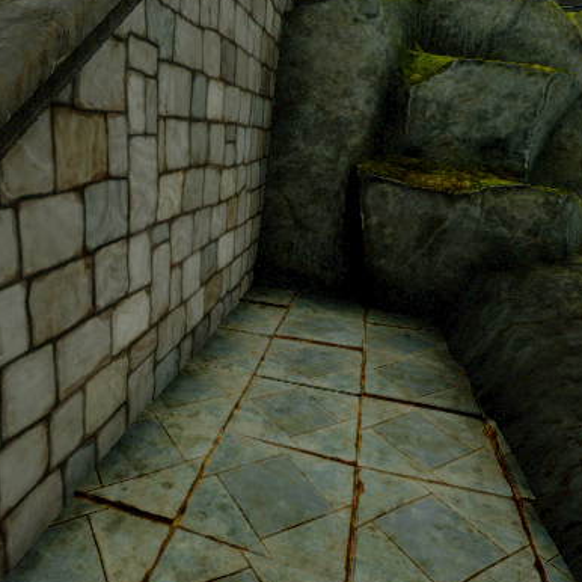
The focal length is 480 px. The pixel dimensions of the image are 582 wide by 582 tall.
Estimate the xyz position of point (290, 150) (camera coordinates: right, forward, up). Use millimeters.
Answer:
(-38, 5790, 1734)

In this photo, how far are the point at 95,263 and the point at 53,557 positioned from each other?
129cm

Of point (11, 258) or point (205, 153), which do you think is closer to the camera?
point (11, 258)

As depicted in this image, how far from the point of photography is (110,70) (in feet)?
6.99

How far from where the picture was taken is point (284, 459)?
295 cm

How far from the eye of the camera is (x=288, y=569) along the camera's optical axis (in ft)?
7.29

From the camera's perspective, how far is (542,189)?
5161 mm

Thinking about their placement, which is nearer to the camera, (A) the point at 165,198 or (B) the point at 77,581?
(B) the point at 77,581

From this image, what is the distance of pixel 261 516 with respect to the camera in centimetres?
250

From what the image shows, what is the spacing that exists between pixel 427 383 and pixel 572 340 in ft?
3.39

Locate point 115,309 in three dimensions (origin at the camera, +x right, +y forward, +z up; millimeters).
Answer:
(-963, 2526, -97)

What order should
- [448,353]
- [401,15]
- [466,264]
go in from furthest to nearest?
[401,15]
[466,264]
[448,353]

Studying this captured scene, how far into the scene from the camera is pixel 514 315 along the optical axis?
4.33 metres

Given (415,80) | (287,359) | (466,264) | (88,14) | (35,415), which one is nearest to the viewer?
(88,14)

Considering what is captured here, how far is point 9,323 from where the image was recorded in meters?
1.71

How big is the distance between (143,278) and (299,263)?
10.6 ft

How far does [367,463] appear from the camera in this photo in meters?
3.04

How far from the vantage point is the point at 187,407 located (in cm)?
328

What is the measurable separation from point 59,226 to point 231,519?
5.31ft

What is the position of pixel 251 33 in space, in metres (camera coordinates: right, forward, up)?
(-0.39, 4.35, 2.45)

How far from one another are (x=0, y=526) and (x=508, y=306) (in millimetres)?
4028

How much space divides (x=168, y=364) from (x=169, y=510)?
48.6 inches

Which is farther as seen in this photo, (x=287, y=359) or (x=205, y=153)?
(x=287, y=359)
